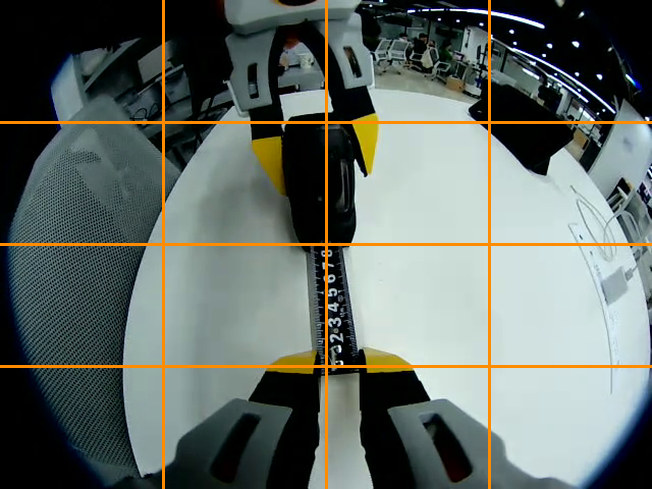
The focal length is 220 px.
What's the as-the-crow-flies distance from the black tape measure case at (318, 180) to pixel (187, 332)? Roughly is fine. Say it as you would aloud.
one hundred fifty millimetres
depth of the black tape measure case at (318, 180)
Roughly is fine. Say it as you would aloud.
one hundred twenty-seven millimetres
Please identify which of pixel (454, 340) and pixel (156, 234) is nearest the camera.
pixel (454, 340)
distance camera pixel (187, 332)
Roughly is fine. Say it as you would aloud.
one hundred thirty-two millimetres
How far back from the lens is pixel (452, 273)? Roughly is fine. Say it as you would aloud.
one hundred fifty-six millimetres
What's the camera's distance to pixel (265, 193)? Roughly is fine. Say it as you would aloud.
two hundred eight millimetres
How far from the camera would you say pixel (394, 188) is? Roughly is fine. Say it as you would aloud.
two hundred eight millimetres
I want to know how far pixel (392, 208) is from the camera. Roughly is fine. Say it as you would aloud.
one hundred ninety-four millimetres
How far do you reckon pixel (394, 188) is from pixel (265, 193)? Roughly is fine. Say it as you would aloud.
one hundred thirty-two millimetres
